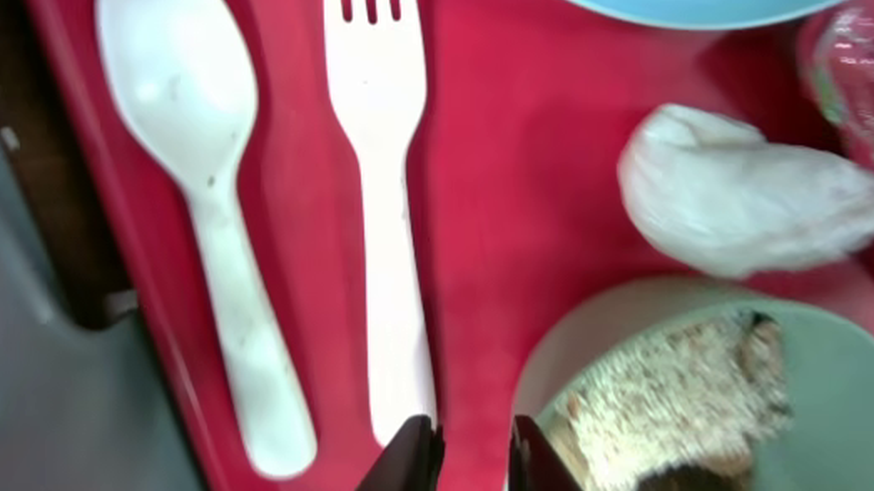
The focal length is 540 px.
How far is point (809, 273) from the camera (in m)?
0.182
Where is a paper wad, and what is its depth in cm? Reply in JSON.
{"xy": [742, 192], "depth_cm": 13.2}
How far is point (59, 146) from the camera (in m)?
0.143
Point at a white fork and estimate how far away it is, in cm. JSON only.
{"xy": [385, 167], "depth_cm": 15.2}
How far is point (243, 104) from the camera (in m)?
0.138
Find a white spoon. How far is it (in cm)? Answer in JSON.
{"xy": [208, 201], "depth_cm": 14.1}
